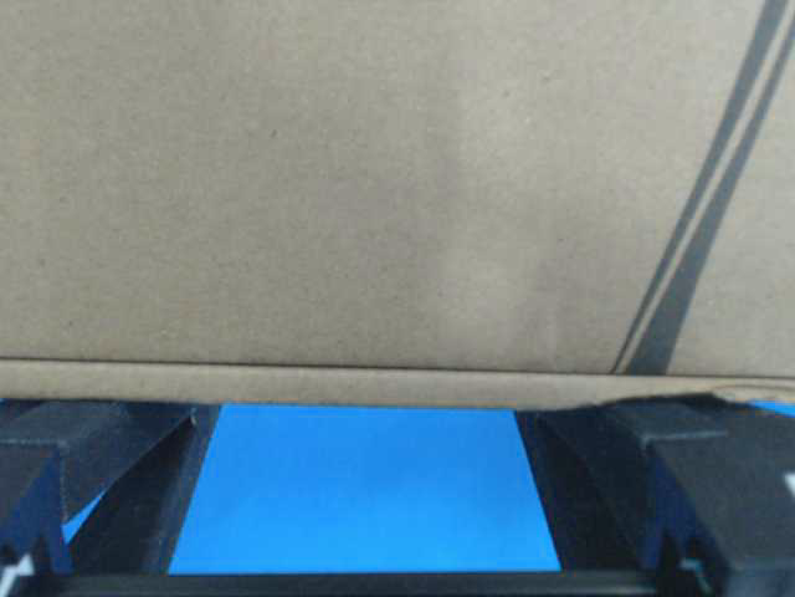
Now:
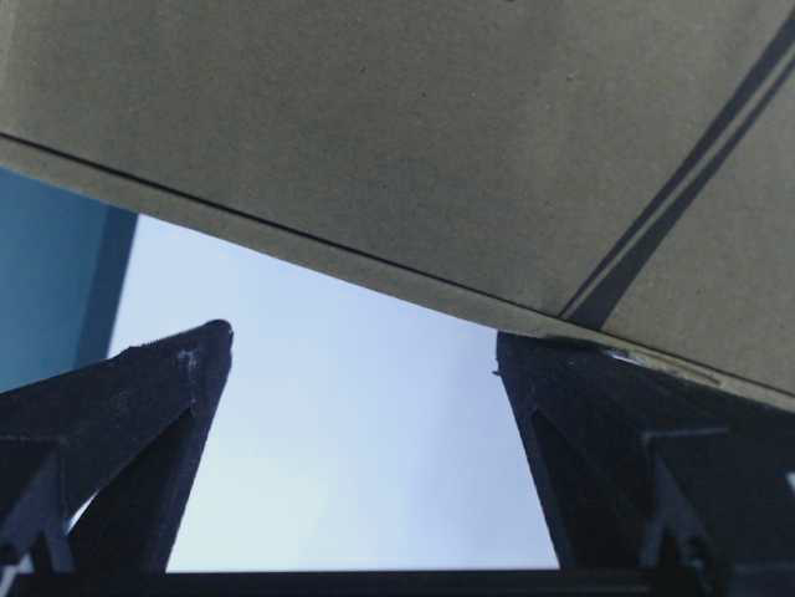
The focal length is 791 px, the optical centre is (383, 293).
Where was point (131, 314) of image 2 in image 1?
out of view
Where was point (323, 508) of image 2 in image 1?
out of view
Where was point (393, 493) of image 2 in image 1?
out of view
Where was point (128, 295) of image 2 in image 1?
out of view
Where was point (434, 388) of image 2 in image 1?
out of view
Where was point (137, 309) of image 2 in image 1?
out of view
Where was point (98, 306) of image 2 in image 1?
out of view
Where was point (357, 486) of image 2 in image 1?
out of view
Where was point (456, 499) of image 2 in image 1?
out of view
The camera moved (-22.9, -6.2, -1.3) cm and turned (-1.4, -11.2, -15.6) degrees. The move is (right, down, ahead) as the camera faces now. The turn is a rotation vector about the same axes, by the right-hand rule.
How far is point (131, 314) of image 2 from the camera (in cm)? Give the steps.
Match in image 1: out of view, so can't triangulate
Depth by eye ≈ 30.0 cm
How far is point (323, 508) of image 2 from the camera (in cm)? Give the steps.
Match in image 1: out of view, so can't triangulate
Depth by eye ≈ 28.8 cm
